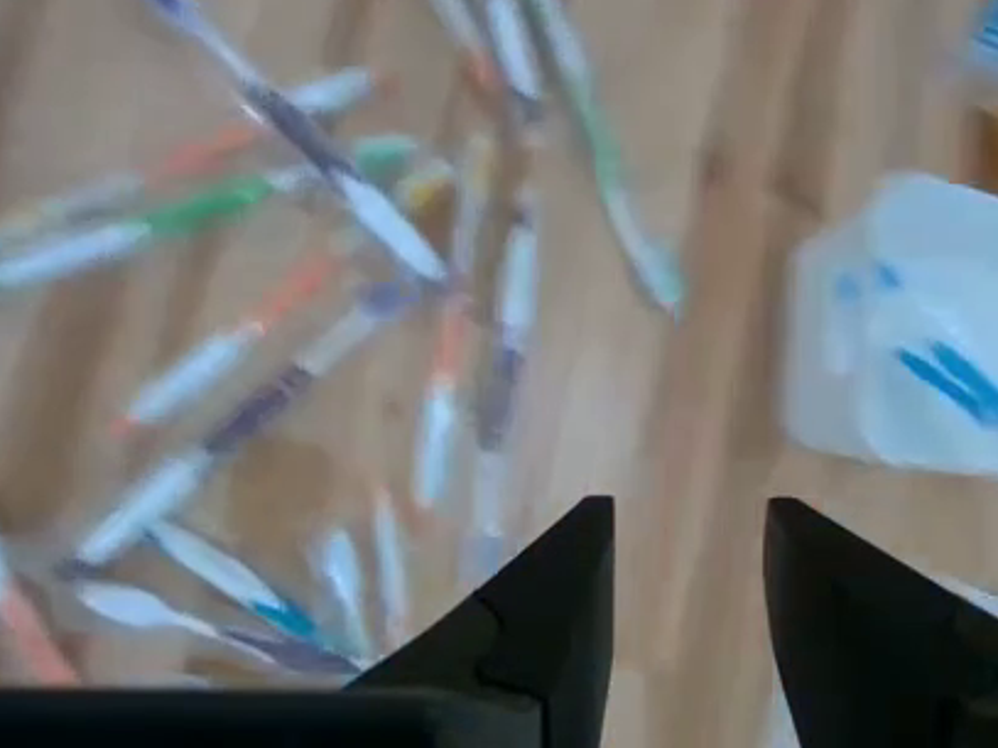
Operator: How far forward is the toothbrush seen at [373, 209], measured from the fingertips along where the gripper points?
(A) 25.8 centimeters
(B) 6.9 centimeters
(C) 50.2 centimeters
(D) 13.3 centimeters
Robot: (A) 25.8 centimeters
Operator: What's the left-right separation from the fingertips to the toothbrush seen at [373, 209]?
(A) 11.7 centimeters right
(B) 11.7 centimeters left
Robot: (B) 11.7 centimeters left
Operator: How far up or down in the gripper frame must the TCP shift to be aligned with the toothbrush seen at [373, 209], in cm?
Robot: 0.9 centimeters up
